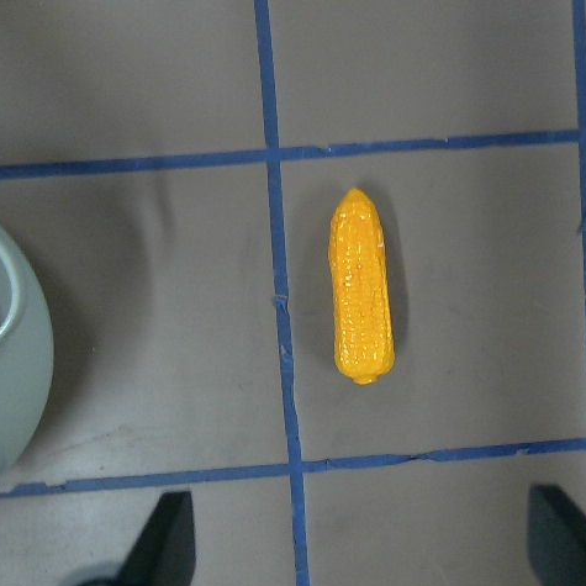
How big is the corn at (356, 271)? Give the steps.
Actual span ≈ 13.6 cm
Edge pixels: (349, 190), (367, 382)
Span in pixels = sqrt((367 - 349)^2 + (382 - 190)^2) = 193 px
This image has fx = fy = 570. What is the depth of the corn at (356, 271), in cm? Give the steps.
Depth = focal length * actual span / span in pixels = 570 * 13.6 / 193 = 40.2 cm
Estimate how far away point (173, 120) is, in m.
0.41
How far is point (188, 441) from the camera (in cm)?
43.4
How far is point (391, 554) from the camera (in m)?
0.45
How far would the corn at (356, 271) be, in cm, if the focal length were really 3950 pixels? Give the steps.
Depth = focal length * actual span / span in pixels = 3950 * 13.6 / 193 = 278.3 cm
